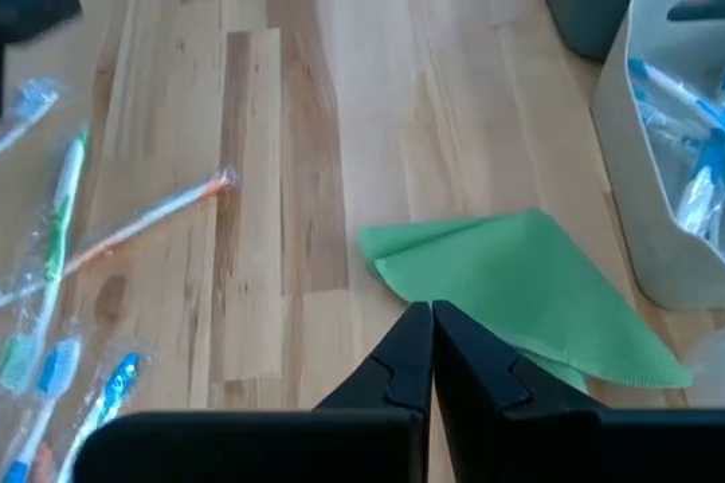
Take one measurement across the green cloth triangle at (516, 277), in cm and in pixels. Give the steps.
Real size ≈ 16.5 cm
Edge pixels: (410, 224), (676, 358)
Size in pixels = √((676 - 410)² + (358 - 224)²) = 298 px
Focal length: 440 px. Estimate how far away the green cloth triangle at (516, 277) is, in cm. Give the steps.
Depth = focal length · real size / size in pixels = 440 · 16.5 / 298 = 24.4 cm
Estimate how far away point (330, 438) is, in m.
0.035
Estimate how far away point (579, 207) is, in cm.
29.5
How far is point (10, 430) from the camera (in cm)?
23.9
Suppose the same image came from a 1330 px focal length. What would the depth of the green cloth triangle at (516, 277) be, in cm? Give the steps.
Depth = focal length · real size / size in pixels = 1330 · 16.5 / 298 = 73.6 cm
